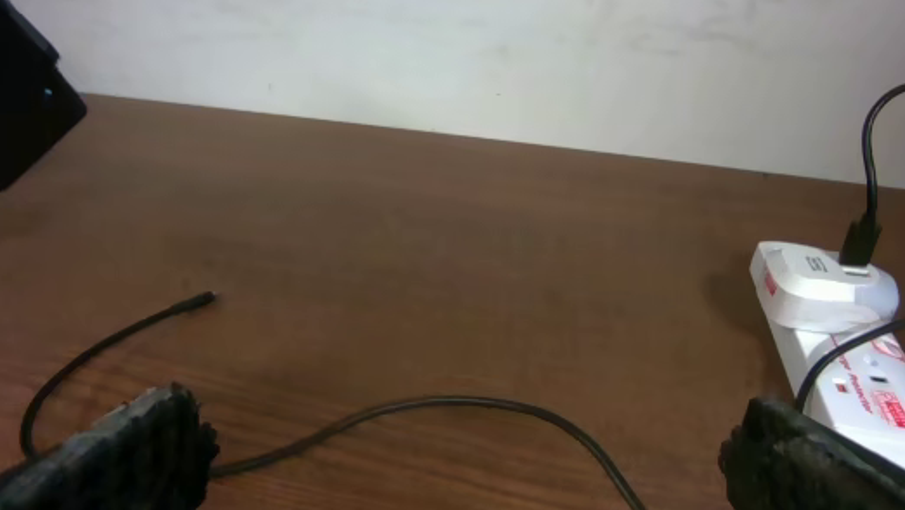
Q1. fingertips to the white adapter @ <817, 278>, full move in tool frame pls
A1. Right by 19.9 cm, down by 9.9 cm, forward by 21.1 cm

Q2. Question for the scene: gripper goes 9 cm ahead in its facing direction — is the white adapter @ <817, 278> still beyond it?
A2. Yes

